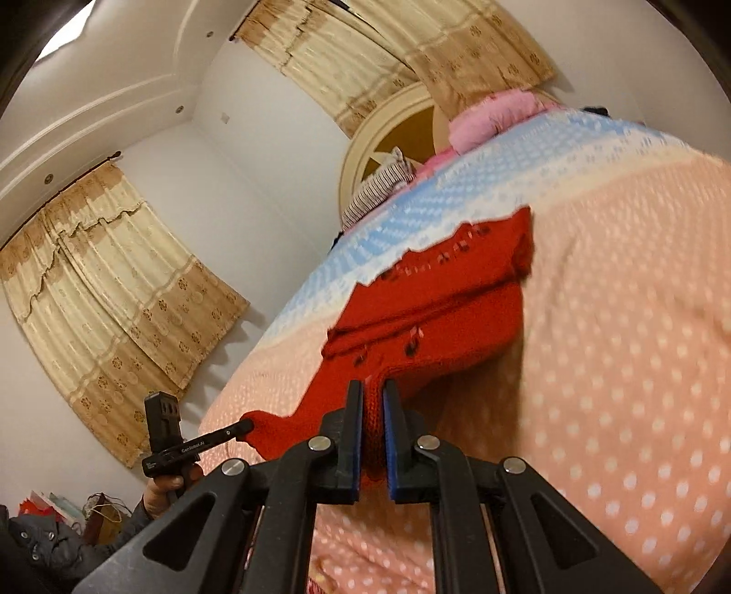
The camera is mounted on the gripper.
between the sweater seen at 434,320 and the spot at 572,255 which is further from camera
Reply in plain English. Of the pair the sweater seen at 434,320 and the spot at 572,255, the one farther out is the sweater seen at 434,320.
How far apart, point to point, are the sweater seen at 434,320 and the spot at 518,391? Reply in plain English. The distance separating the sweater seen at 434,320 and the spot at 518,391 is roughly 16.8 centimetres.
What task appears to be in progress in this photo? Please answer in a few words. Folding a red garment on a bed
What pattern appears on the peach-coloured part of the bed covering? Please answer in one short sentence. It has a pattern of white polka dots.
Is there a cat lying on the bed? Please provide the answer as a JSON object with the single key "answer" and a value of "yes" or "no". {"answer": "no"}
